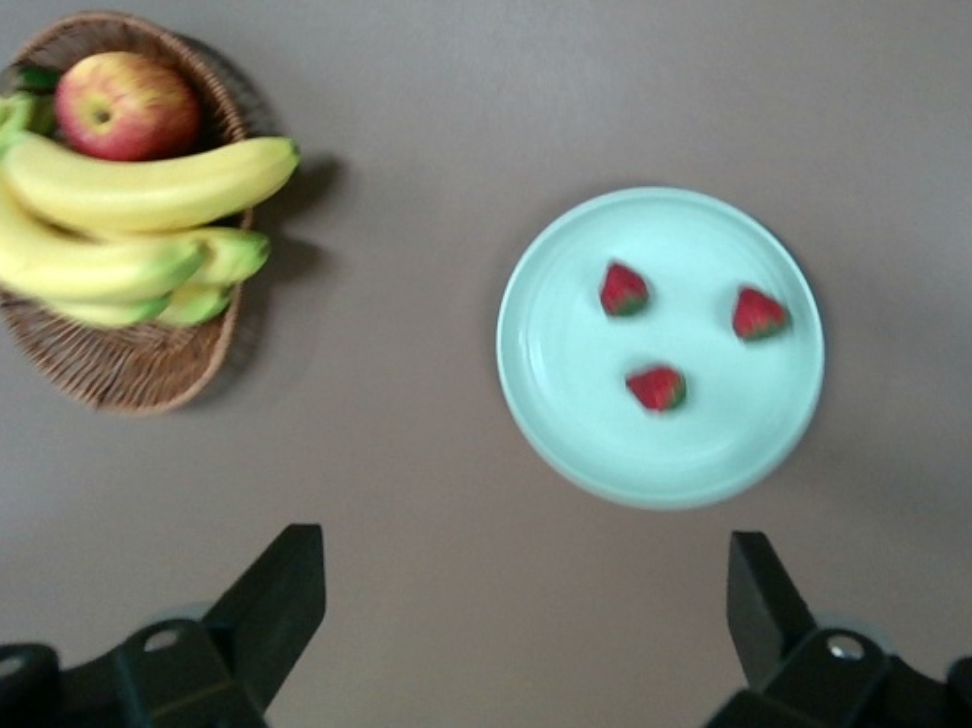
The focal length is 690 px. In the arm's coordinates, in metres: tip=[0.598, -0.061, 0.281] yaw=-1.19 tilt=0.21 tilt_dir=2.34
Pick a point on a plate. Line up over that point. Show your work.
Plate: pixel (565, 407)
Where the gripper would land: (641, 332)
Gap right in the image ≈ -0.050 m
Gap up in the image ≈ -0.052 m
Image right, in the arm's axes = (cos(yaw), sin(yaw)) = (cos(-1.19), sin(-1.19)) = (0.372, -0.928)
Image up, in the arm's axes = (-sin(yaw), cos(yaw)) = (0.928, 0.372)
Move = gap right × image right + gap up × image up = -0.050 × (0.372, -0.928) + (-0.052) × (0.928, 0.372) = (-0.067, 0.027) m
Goal = tip + move = (0.598, -0.061) + (-0.067, 0.027) = (0.531, -0.034) m
Length of the move = √((-0.067)² + 0.027²) = 0.072 m
Already lined up (within 0.02 m)? 0.072 ≥ 0.02, so no
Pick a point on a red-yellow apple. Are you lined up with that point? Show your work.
Red-yellow apple: pixel (127, 107)
Where the gripper would land: (641, 332)
Gap right in the image ≈ -0.302 m
Gap up in the image ≈ 0.144 m
Image right, in the arm's axes = (cos(yaw), sin(yaw)) = (cos(-1.19), sin(-1.19)) = (0.372, -0.928)
Image up, in the arm's axes = (-sin(yaw), cos(yaw)) = (0.928, 0.372)
Move = gap right × image right + gap up × image up = -0.302 × (0.372, -0.928) + 0.144 × (0.928, 0.372) = (0.021, 0.334) m
Goal = tip + move = (0.598, -0.061) + (0.021, 0.334) = (0.619, 0.273) m
Length of the move = √(0.021² + 0.334²) = 0.335 m
Lined up (within 0.02 m)? 0.335 ≥ 0.02, so no
